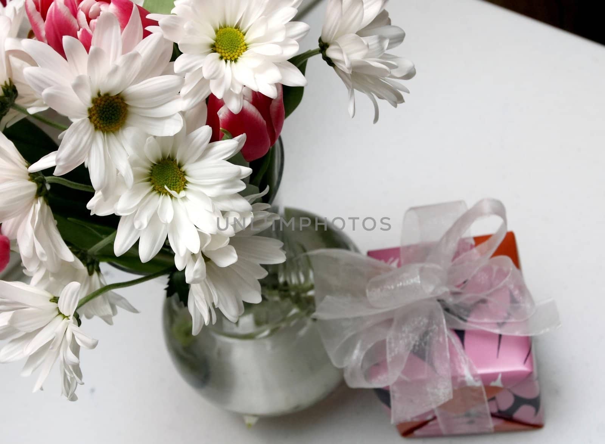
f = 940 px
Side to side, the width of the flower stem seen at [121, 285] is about 0.3cm.
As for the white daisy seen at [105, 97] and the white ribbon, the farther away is the white ribbon.
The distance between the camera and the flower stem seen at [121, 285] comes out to 43.2cm.
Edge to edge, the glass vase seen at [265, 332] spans 12.7cm.
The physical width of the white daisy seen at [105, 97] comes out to 6.9cm.
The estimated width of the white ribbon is 12.0cm.
